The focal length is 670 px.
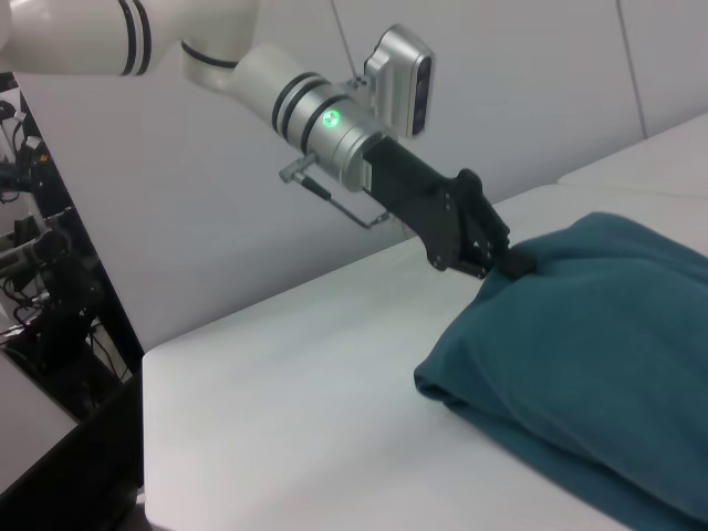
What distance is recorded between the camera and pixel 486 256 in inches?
18.55

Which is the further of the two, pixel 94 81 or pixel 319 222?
pixel 319 222

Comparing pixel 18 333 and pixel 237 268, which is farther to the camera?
pixel 18 333

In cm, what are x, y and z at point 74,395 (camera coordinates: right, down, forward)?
(-73.1, 32.5, 172.9)

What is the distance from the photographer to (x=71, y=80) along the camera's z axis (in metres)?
0.80

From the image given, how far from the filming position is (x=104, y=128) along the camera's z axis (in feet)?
2.68

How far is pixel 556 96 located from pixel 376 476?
2.447ft

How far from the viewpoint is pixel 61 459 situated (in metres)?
0.70

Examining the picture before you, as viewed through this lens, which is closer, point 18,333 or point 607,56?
point 607,56

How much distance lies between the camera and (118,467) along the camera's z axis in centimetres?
78.2

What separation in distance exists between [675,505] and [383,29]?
2.478 feet

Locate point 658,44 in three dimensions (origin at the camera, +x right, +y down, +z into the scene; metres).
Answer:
(0.445, -0.335, 1.012)

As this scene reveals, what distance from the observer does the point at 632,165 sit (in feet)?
2.95

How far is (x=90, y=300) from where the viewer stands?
63.99 inches

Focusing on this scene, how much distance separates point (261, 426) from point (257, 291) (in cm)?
39.4

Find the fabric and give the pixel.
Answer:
[586,332]

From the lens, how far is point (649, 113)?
40.59 inches

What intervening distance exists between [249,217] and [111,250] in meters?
0.18
